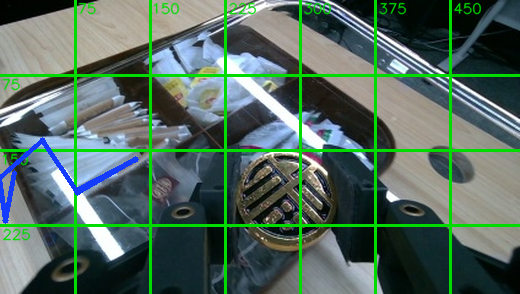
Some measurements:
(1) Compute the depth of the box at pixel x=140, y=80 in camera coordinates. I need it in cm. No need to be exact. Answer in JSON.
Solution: {"estimate_cm": 29}
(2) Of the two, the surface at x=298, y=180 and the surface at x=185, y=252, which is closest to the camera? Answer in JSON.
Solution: {"estimate": "surface at x=185, y=252"}
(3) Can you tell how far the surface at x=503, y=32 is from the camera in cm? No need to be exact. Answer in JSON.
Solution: {"estimate_cm": 149}
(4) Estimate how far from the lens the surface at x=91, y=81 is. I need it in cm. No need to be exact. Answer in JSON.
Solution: {"estimate_cm": 25}
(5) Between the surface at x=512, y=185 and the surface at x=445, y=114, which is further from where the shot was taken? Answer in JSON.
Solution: {"estimate": "surface at x=445, y=114"}
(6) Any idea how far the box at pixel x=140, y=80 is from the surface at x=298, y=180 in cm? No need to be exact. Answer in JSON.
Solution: {"estimate_cm": 26}
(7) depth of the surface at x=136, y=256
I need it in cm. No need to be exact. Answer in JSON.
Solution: {"estimate_cm": 6}
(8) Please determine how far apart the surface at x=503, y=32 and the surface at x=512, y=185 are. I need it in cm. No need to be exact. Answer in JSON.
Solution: {"estimate_cm": 176}
